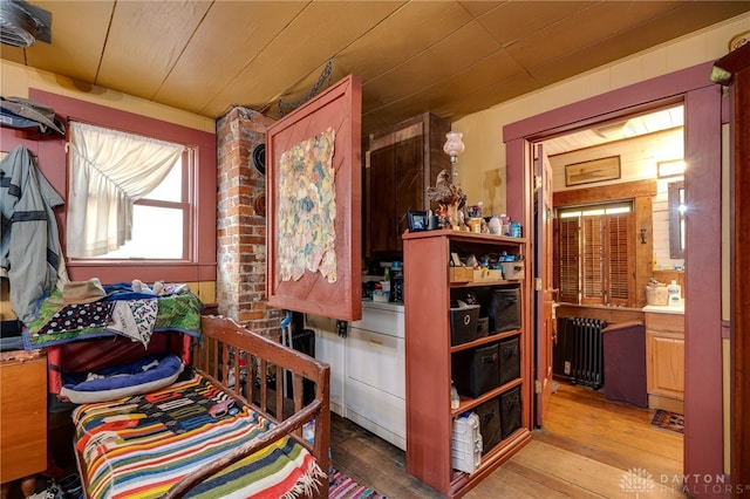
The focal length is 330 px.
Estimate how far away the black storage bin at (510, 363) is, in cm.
224.0
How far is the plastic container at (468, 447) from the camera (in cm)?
187.3
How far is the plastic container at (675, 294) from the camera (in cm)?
304.9
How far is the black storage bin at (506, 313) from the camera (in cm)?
221.9
